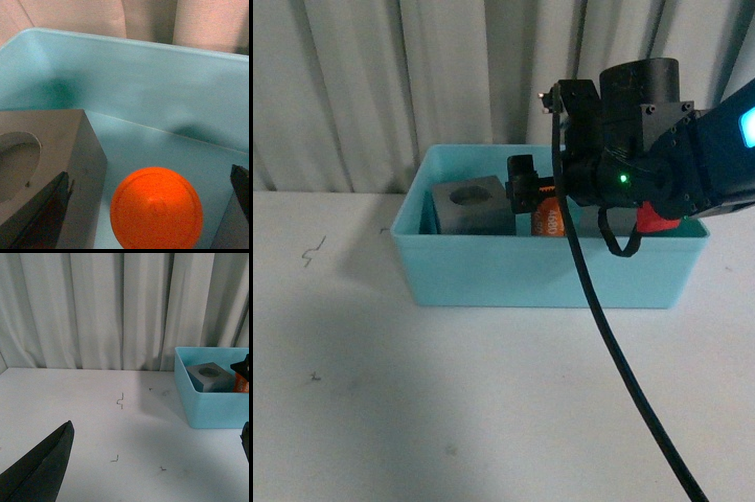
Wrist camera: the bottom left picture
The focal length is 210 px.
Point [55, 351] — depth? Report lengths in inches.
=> 25.9 inches
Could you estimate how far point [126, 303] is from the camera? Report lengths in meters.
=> 0.557 meters
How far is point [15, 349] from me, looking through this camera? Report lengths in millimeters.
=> 664 millimeters
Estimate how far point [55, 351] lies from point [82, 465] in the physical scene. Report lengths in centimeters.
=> 39.2 centimeters
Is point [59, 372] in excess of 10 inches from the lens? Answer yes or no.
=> yes
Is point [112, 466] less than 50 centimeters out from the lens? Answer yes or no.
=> yes
